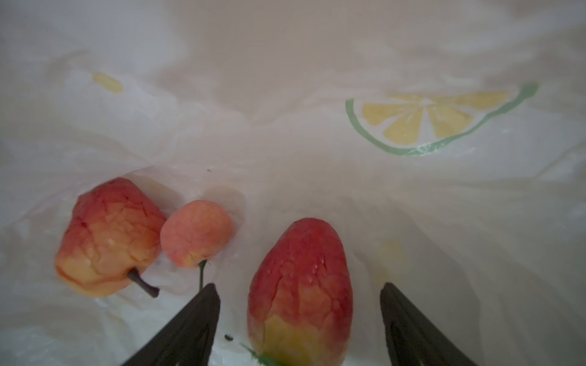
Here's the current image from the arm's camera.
Input: Compare the depth of the spot at pixel (287, 336) and the spot at pixel (176, 190). Which is farther?
Output: the spot at pixel (176, 190)
Input: What depth does the camera see the spot at pixel (447, 248) at? In centimetres, please.
Output: 13.0 centimeters
Input: Let me know the depth of the spot at pixel (479, 222). In centimetres, please.
Output: 13.2 centimeters
Input: Checking: how far is the spot at pixel (464, 152) from my camera right now? In centimetres, please.
Output: 14.4 centimeters
Input: How far apart are the spot at pixel (176, 190) and the spot at pixel (447, 248) in real space, point to point? In centimetres, please.
Output: 18.3 centimeters
Input: What's the range from the camera to the spot at pixel (372, 123)? In centimetres, please.
Output: 15.7 centimeters
Input: How far does the spot at pixel (287, 336) sit from the spot at pixel (372, 123)? In centimetres, please.
Output: 13.8 centimeters
